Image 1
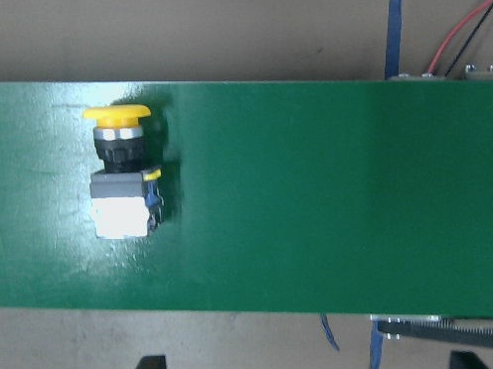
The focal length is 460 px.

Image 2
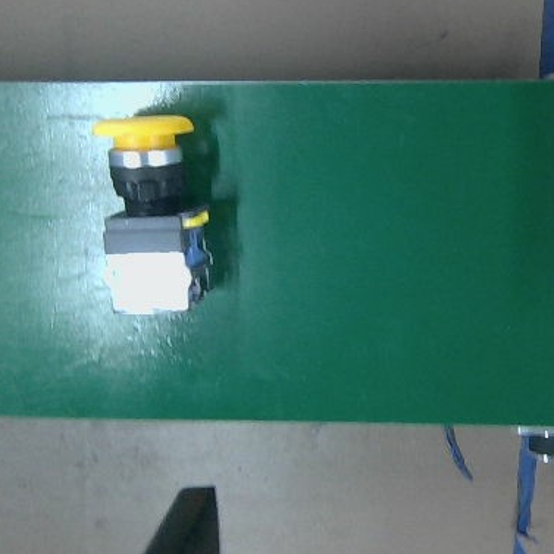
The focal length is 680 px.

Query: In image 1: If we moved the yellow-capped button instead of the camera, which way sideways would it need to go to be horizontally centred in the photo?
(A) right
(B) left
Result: (A) right
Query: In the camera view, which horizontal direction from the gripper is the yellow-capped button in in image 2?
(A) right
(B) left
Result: (B) left
